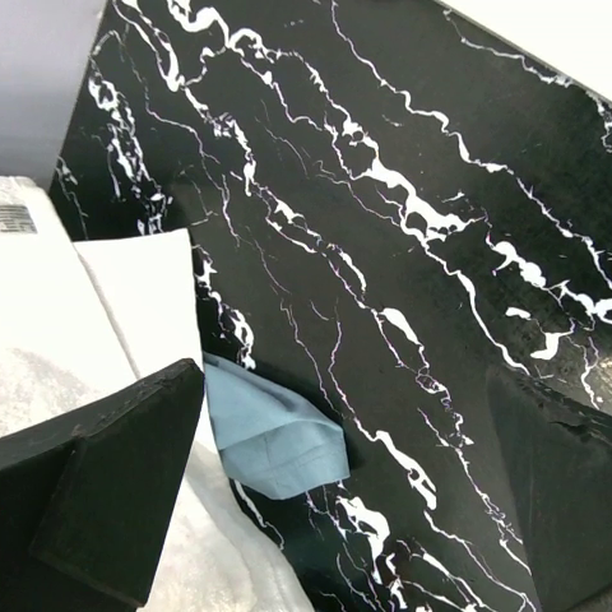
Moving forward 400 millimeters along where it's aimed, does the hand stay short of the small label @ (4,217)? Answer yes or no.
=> no
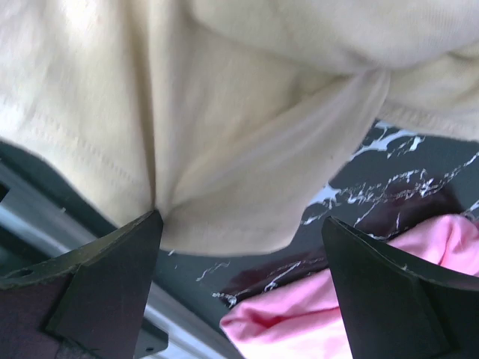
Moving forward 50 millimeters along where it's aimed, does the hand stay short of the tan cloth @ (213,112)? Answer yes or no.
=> no
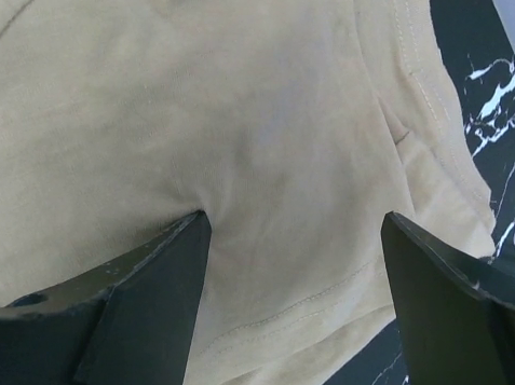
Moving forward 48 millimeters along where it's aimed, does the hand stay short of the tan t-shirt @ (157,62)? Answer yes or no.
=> no
